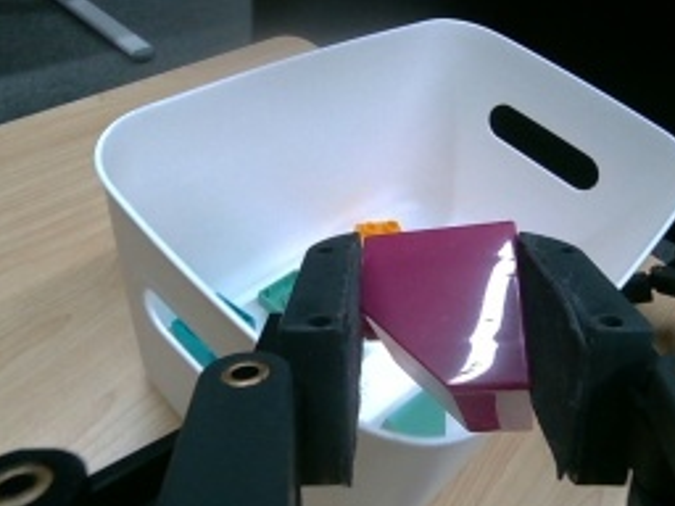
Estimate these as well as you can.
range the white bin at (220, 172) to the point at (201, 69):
28.0 cm
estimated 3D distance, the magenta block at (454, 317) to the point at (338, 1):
104.4 cm
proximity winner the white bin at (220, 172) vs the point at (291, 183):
the white bin at (220, 172)
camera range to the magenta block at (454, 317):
10.1 cm
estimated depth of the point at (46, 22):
171.6 cm
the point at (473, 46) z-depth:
35.3 cm
